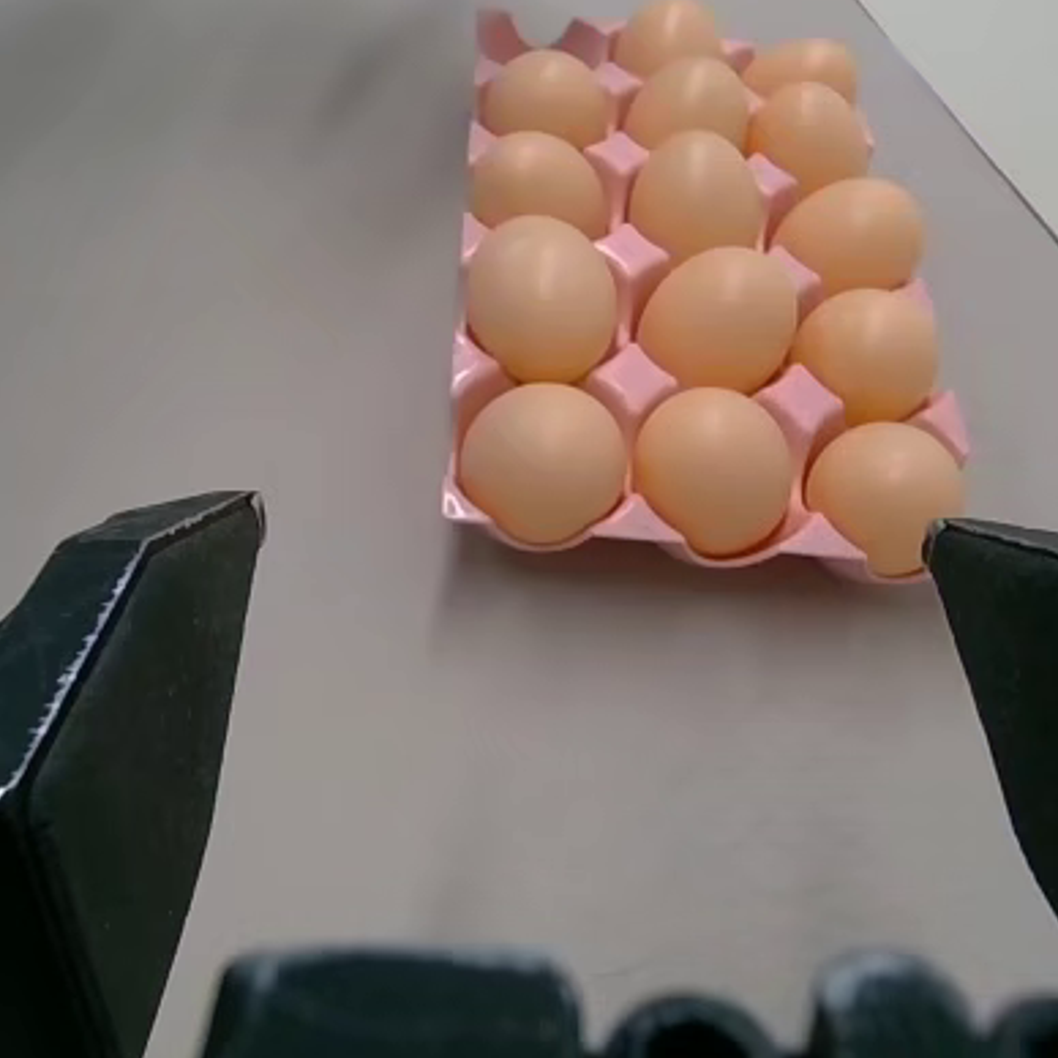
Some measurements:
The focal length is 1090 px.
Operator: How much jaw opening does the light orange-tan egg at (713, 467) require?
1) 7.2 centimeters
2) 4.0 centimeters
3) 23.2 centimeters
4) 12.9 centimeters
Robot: 2) 4.0 centimeters
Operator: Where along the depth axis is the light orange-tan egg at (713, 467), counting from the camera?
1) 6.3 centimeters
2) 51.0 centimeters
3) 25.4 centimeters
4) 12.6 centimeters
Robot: 3) 25.4 centimeters
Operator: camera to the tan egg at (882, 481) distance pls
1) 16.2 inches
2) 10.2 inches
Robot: 2) 10.2 inches
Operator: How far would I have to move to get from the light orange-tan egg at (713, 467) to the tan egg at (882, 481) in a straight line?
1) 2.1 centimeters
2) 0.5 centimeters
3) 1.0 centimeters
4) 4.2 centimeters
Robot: 4) 4.2 centimeters
